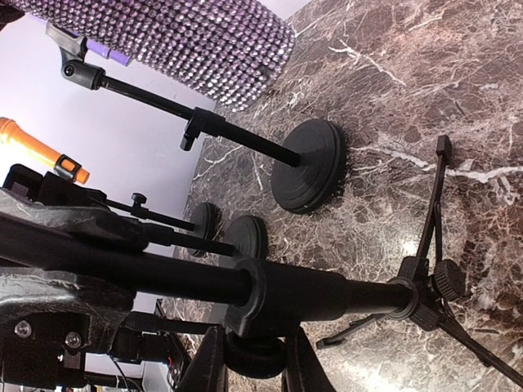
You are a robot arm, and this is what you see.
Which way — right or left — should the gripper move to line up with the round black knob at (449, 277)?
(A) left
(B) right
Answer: B
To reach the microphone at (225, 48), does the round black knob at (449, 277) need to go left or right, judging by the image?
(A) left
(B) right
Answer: A
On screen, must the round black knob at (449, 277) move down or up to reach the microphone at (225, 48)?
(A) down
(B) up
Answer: B
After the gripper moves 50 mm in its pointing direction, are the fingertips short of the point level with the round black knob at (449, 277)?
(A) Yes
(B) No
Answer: B
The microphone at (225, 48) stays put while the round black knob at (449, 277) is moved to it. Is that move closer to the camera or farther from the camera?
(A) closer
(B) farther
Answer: A
